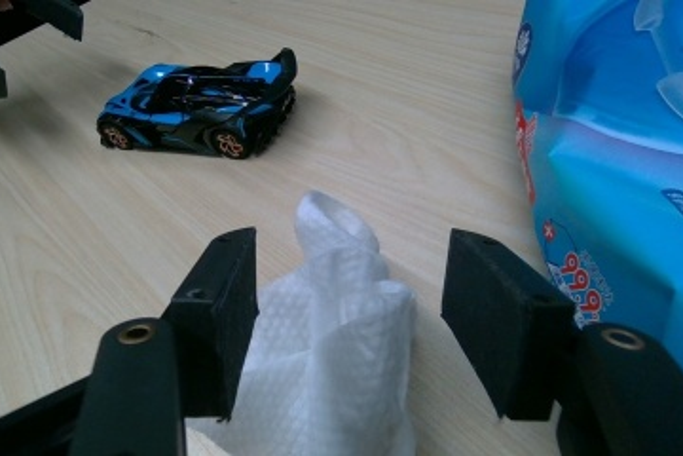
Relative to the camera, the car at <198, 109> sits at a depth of 24 centimeters.
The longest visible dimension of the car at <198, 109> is 13 centimeters.
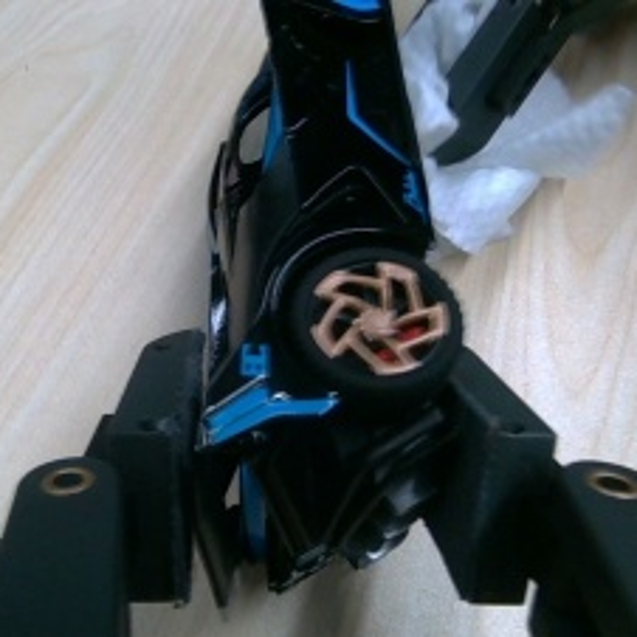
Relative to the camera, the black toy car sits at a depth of 7 centimeters.
